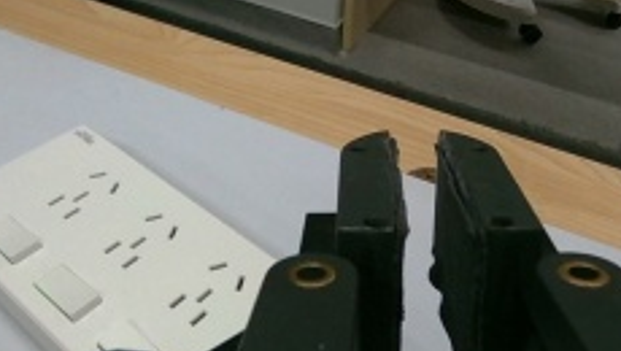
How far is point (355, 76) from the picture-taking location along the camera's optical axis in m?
1.538

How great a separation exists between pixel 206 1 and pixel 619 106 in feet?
3.947

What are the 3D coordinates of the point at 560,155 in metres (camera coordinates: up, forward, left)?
(0.014, 0.396, -0.175)

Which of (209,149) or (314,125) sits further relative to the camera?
(314,125)

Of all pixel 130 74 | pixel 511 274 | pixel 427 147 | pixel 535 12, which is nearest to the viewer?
pixel 511 274

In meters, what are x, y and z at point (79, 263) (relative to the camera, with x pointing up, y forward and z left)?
(-0.038, 0.267, 0.100)

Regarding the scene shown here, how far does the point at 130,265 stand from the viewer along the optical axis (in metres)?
0.267

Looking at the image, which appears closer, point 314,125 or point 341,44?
point 314,125

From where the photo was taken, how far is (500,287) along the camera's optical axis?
0.246 ft

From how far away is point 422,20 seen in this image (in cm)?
177.1

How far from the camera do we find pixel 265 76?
0.458 meters

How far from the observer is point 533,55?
164.5cm

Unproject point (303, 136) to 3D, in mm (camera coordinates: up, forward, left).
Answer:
(27, 408, 4)

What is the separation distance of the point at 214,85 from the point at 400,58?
1.238 metres

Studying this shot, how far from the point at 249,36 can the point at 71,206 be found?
4.578 feet

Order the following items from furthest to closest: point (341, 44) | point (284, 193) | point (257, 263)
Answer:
point (341, 44), point (284, 193), point (257, 263)

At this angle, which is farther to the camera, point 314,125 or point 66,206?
point 314,125

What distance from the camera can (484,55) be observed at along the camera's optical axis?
1635mm

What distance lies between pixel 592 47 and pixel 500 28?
28.2cm

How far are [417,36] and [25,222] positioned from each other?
1.545m

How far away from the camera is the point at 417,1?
1860mm

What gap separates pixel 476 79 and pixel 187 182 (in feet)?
4.374

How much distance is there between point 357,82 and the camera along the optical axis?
5.030 ft
